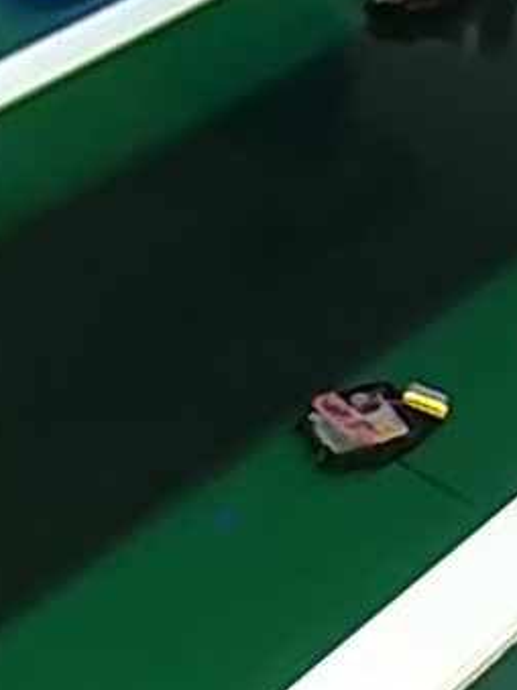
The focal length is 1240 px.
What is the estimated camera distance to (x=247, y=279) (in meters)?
1.131

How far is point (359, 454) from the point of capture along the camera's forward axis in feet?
1.639

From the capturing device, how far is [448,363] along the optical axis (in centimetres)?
52.2

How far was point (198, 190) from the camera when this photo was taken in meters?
1.110

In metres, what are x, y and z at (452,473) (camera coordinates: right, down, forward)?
(0.077, 0.052, 0.501)

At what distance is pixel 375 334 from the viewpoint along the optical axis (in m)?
1.110

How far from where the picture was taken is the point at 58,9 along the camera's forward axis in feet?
2.786

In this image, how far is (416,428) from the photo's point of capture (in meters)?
0.509

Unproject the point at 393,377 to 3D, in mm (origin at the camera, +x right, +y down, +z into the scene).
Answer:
(55, 14, 520)

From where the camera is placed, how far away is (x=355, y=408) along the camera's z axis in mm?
513

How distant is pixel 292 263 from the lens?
44.78 inches
